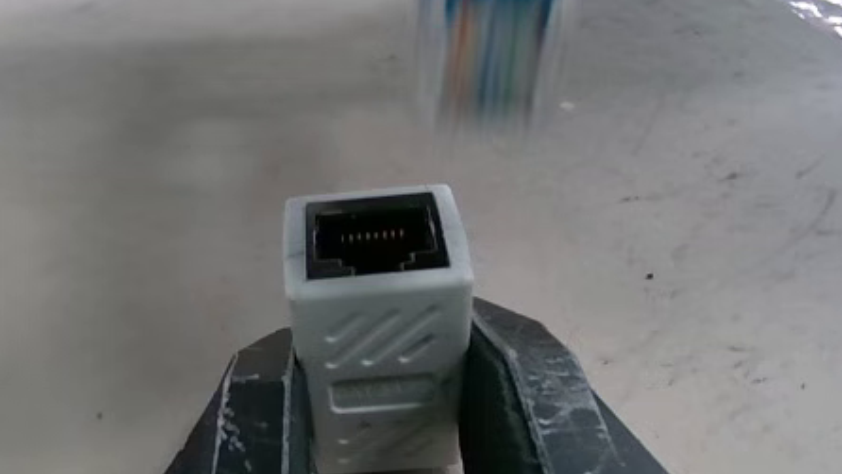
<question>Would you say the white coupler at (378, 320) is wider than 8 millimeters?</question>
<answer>Yes.</answer>
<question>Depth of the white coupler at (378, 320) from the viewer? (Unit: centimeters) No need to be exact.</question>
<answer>~8 centimeters.</answer>
